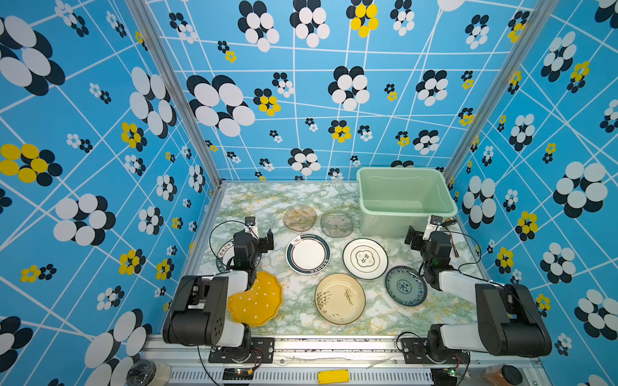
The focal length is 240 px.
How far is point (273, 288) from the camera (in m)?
0.874
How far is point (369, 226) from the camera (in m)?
0.986
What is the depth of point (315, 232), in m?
1.040
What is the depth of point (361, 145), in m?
1.111
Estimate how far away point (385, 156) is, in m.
1.154
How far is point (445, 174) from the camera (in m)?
1.209
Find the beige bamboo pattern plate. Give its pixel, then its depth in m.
(340, 298), 0.855 m
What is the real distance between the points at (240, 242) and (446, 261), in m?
0.621
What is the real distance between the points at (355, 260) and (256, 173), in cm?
67.0
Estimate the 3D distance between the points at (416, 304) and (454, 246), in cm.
31.4
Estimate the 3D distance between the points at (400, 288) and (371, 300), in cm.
12.1
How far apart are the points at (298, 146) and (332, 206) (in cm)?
32.8
